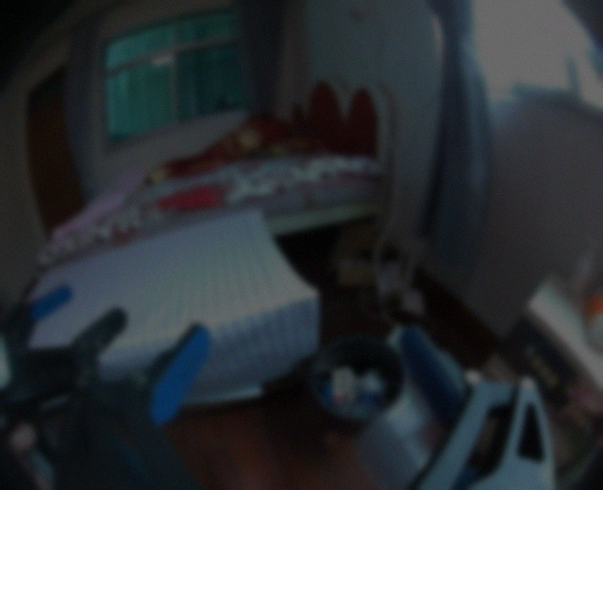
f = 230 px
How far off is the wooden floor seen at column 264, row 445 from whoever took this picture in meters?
0.521 m
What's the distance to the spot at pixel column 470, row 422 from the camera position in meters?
0.046 m
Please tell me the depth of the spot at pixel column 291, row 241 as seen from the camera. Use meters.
1.477 m
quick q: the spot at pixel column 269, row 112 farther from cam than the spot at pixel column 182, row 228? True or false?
True
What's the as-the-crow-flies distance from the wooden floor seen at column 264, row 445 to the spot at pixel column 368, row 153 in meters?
1.391 m
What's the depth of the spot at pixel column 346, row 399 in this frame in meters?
0.529 m
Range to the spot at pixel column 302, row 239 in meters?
1.492 m
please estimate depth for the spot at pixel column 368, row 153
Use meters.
1.155 m
